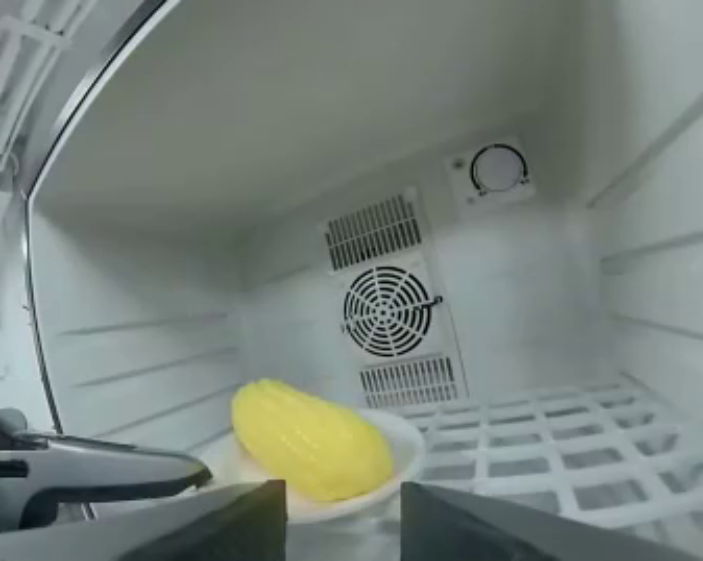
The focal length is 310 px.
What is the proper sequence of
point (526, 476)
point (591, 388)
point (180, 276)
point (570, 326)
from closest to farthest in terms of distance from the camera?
point (526, 476) < point (591, 388) < point (570, 326) < point (180, 276)

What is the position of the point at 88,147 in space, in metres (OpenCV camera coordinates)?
(-0.165, -0.091, 0.162)

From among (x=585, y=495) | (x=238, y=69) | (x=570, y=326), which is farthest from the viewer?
(x=570, y=326)

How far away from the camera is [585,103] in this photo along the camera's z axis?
0.500 ft

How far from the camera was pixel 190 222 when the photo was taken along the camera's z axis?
0.297m

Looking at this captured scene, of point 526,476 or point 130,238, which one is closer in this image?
point 526,476

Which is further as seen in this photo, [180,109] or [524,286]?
[524,286]

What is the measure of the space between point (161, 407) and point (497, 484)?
0.861 feet

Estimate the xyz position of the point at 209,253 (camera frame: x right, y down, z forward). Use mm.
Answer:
(-157, -33, 334)

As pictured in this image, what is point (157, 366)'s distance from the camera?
24.5 centimetres

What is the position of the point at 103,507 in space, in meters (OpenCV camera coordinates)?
(-0.188, 0.164, 0.161)

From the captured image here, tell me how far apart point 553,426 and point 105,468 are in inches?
9.06

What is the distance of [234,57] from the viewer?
0.473 feet

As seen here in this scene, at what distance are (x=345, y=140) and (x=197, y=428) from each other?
0.940 feet

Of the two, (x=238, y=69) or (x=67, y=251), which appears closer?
(x=238, y=69)

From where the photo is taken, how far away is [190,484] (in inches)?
4.66

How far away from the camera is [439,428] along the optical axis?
0.643 feet

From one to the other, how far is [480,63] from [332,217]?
0.182 metres

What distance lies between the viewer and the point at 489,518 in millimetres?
65

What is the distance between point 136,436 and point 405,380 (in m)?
0.239

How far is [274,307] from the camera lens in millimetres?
336

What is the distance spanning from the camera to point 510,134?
24.0 centimetres

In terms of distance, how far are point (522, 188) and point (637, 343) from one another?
0.474ft
